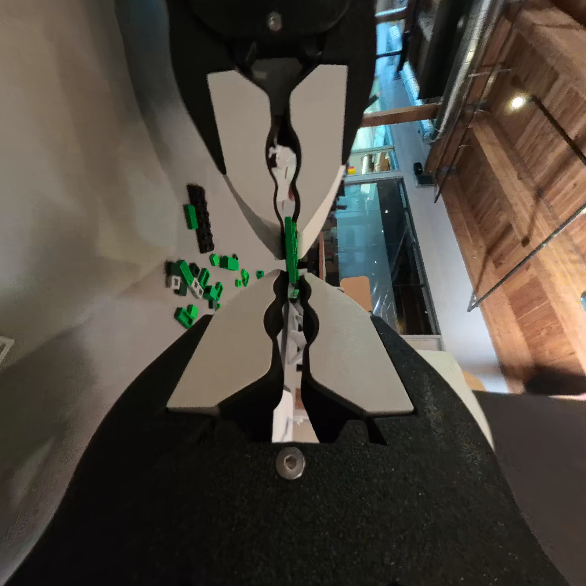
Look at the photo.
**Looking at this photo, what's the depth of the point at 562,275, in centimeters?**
258 centimeters

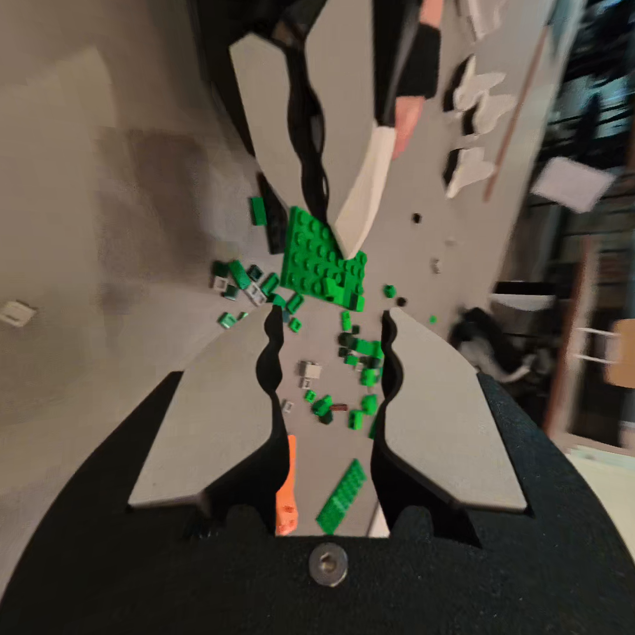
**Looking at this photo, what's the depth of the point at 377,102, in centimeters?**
12 centimeters

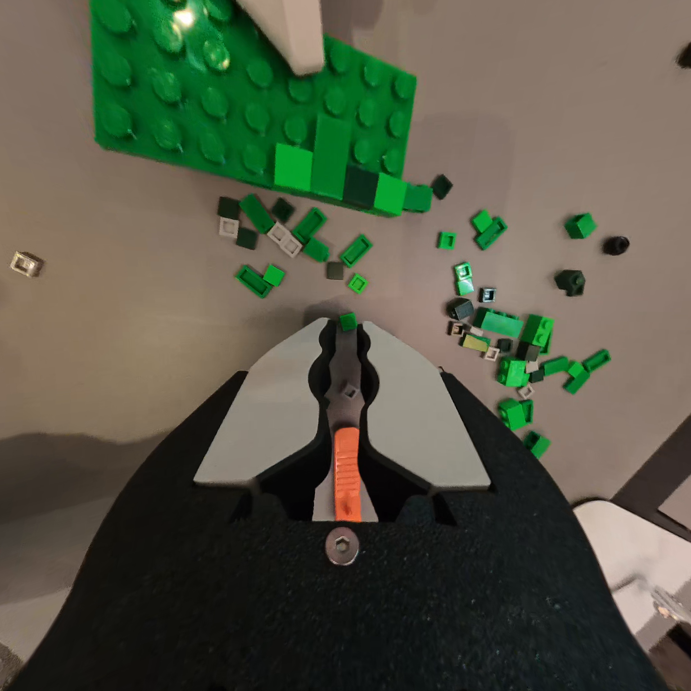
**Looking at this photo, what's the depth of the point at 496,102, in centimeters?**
14 centimeters

